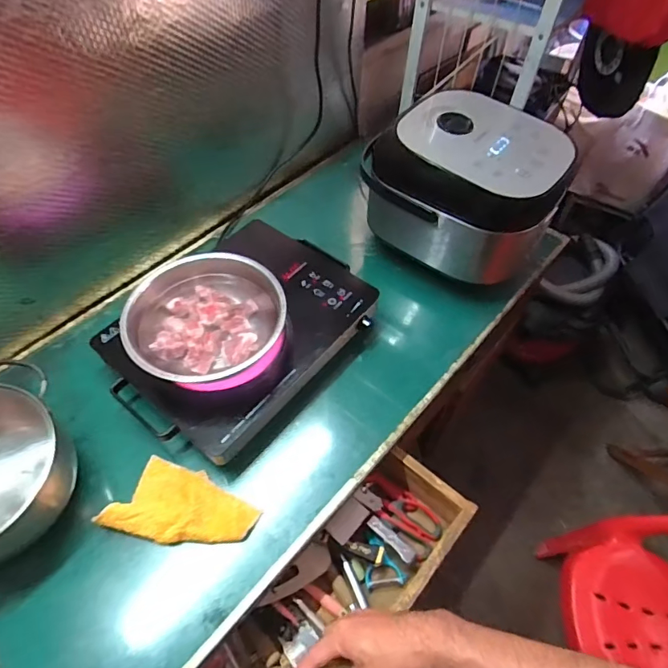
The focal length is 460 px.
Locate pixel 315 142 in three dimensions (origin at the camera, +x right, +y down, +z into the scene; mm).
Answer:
(-44, -471, 1126)

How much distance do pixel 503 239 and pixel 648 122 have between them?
1.271m

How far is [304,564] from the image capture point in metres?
0.729

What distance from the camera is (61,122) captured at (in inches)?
26.75

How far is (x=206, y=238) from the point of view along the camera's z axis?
3.333ft

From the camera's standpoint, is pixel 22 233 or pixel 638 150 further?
pixel 638 150

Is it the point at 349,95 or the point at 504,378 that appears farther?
the point at 504,378

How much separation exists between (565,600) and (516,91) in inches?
49.00

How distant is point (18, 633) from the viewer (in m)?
0.559

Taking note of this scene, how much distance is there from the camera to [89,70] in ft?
2.183

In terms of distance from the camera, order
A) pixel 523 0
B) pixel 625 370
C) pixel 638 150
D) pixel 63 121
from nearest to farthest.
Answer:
pixel 63 121 → pixel 523 0 → pixel 638 150 → pixel 625 370

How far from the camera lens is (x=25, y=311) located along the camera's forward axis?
793 mm

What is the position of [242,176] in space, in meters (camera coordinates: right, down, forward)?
(-0.212, -0.364, 1.056)

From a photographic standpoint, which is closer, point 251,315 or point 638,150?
point 251,315

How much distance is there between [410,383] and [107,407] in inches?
21.04

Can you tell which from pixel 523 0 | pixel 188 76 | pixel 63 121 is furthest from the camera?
pixel 523 0

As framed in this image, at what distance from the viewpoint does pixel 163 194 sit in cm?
88.9

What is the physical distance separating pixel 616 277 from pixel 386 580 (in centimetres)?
171.4

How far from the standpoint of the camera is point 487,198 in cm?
76.3

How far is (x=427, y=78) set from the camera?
1.317 metres

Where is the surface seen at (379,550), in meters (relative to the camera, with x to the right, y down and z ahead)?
(0.074, 0.353, 0.746)

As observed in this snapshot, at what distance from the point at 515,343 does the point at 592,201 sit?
830 mm

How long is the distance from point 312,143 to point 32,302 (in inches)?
27.66
